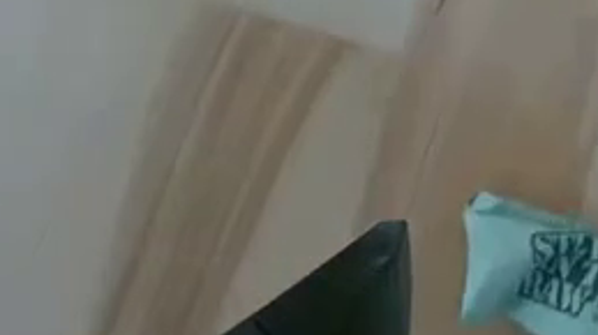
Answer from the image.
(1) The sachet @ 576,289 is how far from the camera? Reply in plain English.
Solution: About 142 mm.
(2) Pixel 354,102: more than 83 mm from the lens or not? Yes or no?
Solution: yes
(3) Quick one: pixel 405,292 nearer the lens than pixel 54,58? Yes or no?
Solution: yes
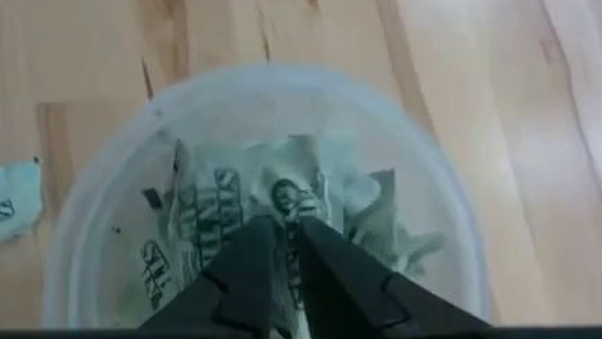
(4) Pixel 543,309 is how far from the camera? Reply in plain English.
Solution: About 235 mm.
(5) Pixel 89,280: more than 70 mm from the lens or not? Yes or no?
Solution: yes
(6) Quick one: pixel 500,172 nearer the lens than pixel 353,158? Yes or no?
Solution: no
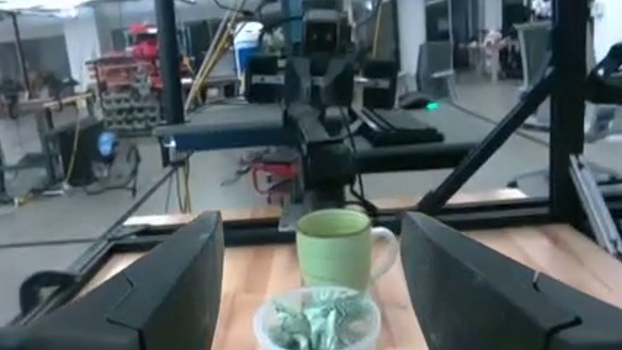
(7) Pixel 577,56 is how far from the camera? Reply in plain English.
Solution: About 617 mm.
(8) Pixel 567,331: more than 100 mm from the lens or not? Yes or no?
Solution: no
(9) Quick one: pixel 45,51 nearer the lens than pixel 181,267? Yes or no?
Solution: no
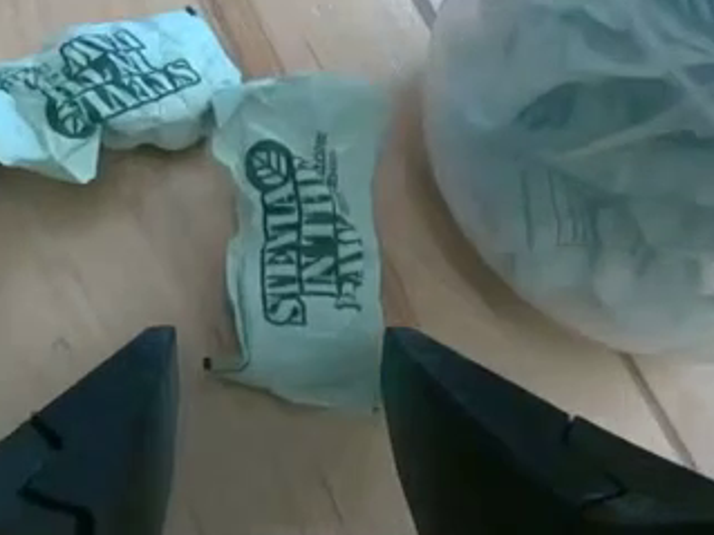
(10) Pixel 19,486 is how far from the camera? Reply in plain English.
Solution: About 58 mm.
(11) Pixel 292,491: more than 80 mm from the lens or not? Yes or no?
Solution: yes
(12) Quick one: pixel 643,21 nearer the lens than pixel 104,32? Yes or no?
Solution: yes
